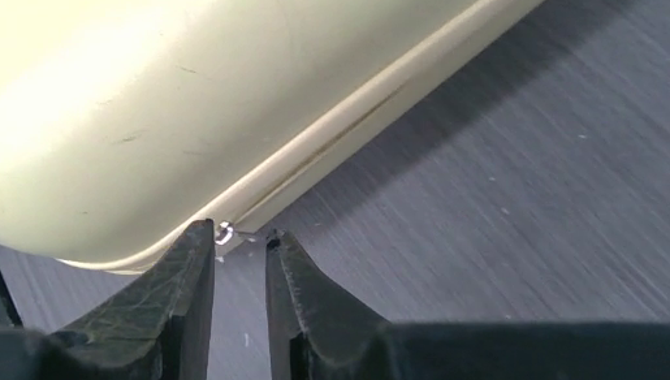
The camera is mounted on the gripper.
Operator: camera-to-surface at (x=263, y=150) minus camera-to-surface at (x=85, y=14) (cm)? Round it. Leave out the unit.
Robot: 4
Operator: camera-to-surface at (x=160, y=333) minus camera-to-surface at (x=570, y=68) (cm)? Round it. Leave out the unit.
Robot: -30
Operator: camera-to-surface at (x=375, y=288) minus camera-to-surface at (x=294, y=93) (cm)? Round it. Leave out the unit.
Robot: 16
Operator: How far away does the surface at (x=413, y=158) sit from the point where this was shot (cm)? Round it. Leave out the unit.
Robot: 40
